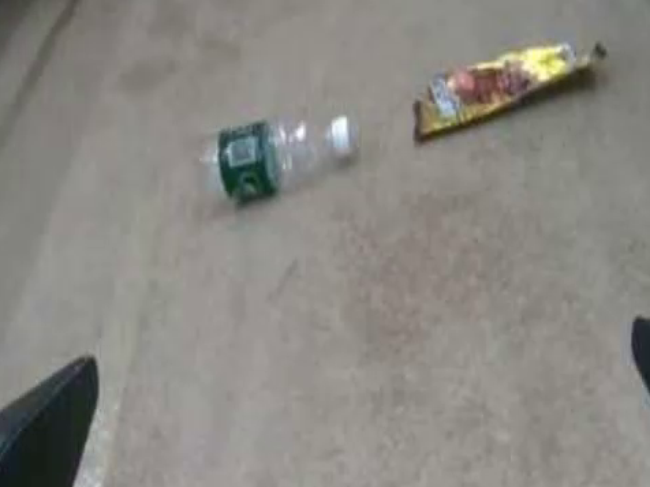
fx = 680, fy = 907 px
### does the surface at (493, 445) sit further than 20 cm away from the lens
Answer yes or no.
Yes.

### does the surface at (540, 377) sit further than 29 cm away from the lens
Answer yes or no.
Yes.

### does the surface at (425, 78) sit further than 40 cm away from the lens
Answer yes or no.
Yes.

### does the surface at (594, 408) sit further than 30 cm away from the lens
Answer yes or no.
Yes.

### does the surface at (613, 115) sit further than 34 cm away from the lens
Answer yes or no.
Yes.

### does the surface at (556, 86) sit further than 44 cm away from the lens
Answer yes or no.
Yes.

